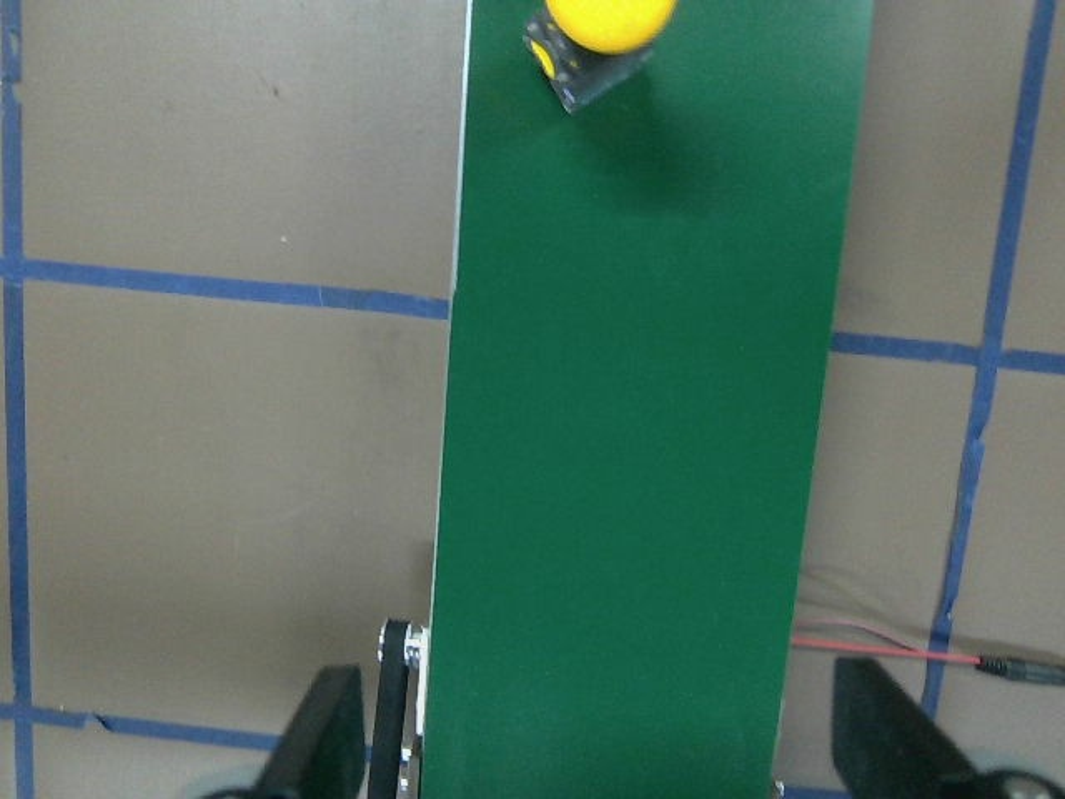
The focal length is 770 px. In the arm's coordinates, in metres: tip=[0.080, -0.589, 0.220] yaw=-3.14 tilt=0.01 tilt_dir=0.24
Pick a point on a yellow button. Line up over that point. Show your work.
Yellow button: pixel (608, 25)
Spot straight below the gripper: (570, 498)
Error right in the image ≈ 0.009 m
Error up in the image ≈ 0.146 m
Image right, in the arm's axes = (cos(yaw), sin(yaw)) = (cos(-3.14), sin(-3.14)) = (-1.000, -0.002)
Image up, in the arm's axes = (-sin(yaw), cos(yaw)) = (0.002, -1.000)
Move = error right × image right + error up × image up = 0.009 × (-1.000, -0.002) + 0.146 × (0.002, -1.000) = (-0.009, -0.146) m
Goal = tip + move = (0.080, -0.589) + (-0.009, -0.146) = (0.071, -0.735) m
Length of the move = √((-0.009)² + (-0.146)²) = 0.146 m
Lined up before the move (within 0.02 m)? 0.146 ≥ 0.02, so no
